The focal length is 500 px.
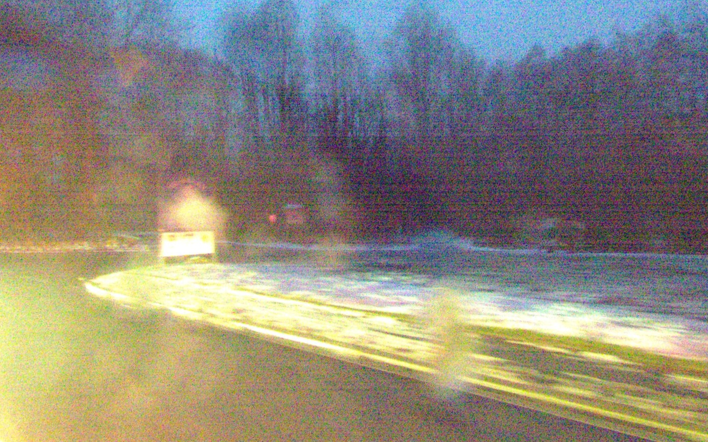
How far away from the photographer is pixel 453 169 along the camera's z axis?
57846mm

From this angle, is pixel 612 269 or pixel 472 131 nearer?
pixel 612 269

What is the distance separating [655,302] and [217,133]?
51336 millimetres

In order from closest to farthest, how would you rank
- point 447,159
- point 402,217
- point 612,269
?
point 612,269 < point 402,217 < point 447,159

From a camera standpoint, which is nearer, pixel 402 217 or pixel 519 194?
pixel 402 217

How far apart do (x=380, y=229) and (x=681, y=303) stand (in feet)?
76.8

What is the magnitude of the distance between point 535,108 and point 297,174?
21604mm

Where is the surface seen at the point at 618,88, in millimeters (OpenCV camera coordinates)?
(21134, -10265, 39381)

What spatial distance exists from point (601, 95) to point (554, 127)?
32.1ft

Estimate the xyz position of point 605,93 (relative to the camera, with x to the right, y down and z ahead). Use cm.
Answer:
(1802, -891, 3540)

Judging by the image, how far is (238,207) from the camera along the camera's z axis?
120 feet

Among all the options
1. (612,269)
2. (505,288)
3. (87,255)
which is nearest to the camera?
(505,288)

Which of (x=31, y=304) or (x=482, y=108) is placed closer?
(x=31, y=304)

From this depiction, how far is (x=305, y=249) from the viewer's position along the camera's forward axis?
95.9 feet

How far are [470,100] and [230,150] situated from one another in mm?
30294

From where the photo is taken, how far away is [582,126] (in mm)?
42726

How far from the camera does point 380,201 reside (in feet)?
108

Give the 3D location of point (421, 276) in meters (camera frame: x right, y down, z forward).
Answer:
(1.86, 1.48, 13.80)

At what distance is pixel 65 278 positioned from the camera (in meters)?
12.6

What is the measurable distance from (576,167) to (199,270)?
42772mm

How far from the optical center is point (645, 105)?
1403 inches

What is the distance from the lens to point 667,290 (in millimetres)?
11107

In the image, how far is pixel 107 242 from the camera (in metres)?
23.3
